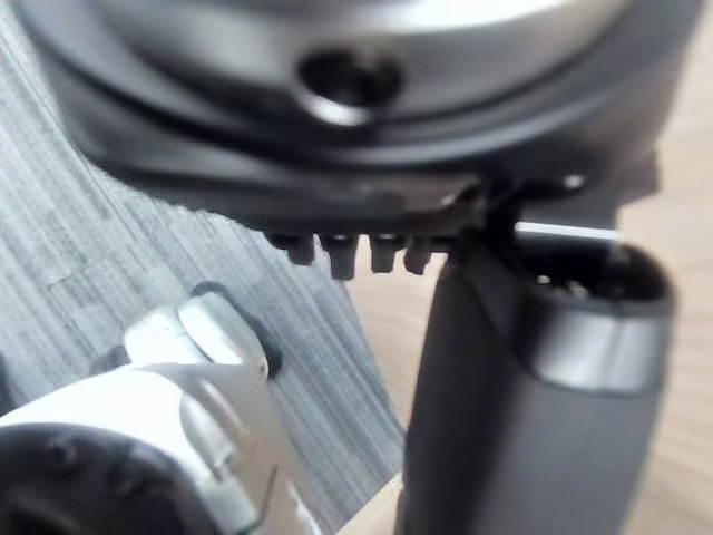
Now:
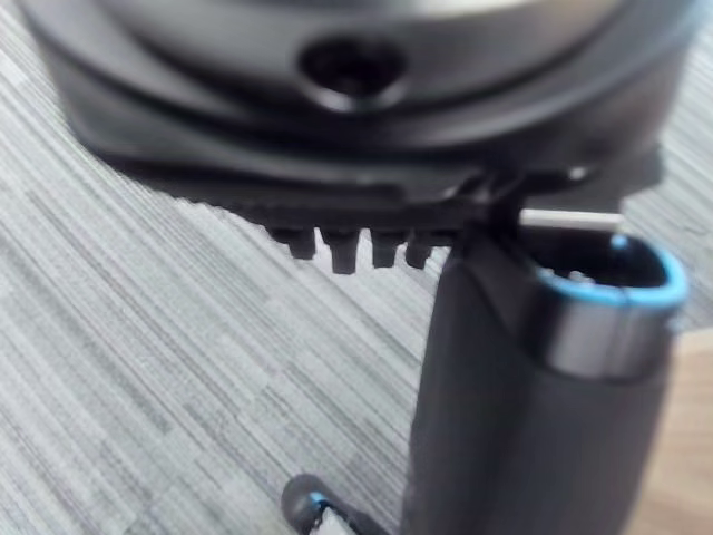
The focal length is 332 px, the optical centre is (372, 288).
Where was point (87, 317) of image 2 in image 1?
[47, 103]
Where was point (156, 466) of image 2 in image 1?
[94, 242]
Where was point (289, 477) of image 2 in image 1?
[203, 280]
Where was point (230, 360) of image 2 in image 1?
hidden
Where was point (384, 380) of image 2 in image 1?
hidden
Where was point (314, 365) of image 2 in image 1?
hidden
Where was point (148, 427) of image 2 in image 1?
[91, 210]
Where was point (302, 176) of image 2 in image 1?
moved
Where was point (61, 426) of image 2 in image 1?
[15, 188]
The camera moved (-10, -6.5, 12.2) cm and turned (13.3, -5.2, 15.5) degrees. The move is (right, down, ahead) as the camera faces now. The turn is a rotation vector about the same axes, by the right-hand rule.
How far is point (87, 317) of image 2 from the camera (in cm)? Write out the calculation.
Same point in image 1: (47, 103)
Lens distortion: too large to triangulate
Estimated depth ≈ 47.4 cm
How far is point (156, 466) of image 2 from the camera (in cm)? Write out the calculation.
Same point in image 1: (94, 242)
Lens distortion: small
Corrected for the turn = (94, 242) rotated by (-13.3, 5.2, -15.5) degrees = (145, 388)
Disparity in y = 388 - 466 = -78 px
Pixels from centre = 388 - 288 = 100 px
Depth = (focal length * move down - pixels from centre * move ahead) / disparity = (332 * (-6.5) - 100 * 12.2) / (-78) = (-2158 - 1220) / (-78) = -3378 / (-78) = 43.3 cm
